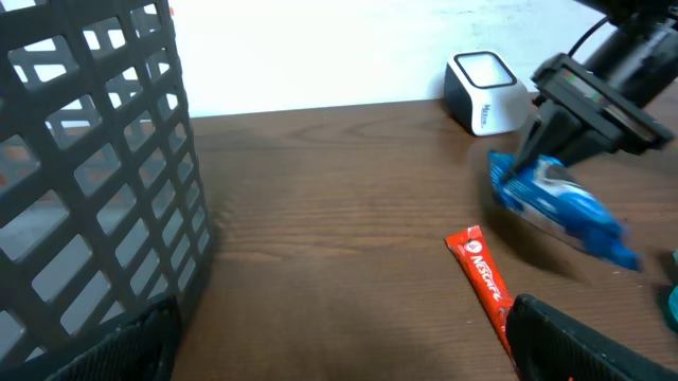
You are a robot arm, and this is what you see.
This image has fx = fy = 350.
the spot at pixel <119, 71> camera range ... 160 mm
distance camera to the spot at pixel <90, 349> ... 66 mm
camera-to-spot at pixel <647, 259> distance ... 308 mm
